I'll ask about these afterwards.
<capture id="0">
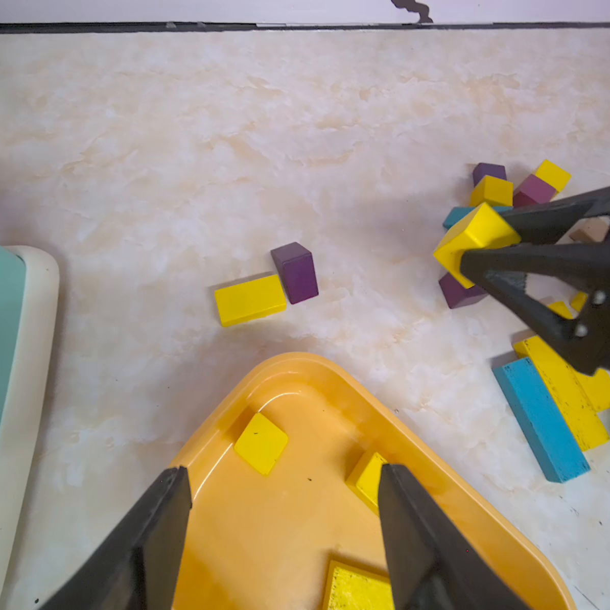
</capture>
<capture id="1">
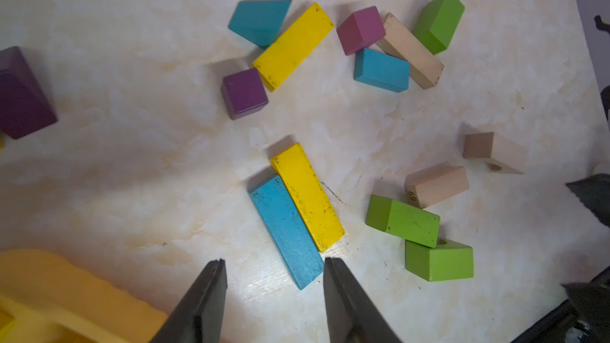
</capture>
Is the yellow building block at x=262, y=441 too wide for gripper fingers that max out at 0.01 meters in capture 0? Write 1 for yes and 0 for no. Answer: 1
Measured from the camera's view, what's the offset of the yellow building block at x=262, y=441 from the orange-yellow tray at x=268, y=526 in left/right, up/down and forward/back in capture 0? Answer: 0.004 meters left, 0.061 meters up, 0.006 meters back.
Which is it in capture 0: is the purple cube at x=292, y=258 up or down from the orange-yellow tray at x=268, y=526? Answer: Up.
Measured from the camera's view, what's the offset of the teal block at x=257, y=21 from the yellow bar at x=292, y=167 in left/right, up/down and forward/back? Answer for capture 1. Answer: 0.031 meters left, 0.118 meters up, 0.005 meters back.
